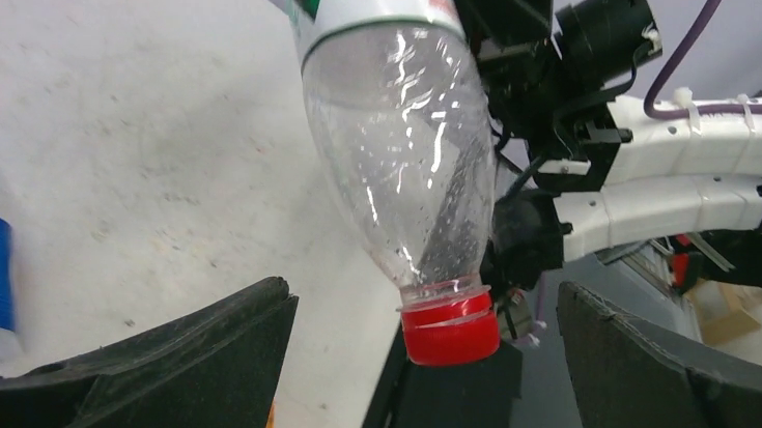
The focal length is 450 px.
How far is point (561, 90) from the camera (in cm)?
30.3
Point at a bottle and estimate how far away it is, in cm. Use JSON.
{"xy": [392, 86], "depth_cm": 13.7}
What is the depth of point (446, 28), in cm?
14.5
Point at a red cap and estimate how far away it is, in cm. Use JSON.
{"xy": [444, 344], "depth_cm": 13.7}
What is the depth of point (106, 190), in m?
0.356
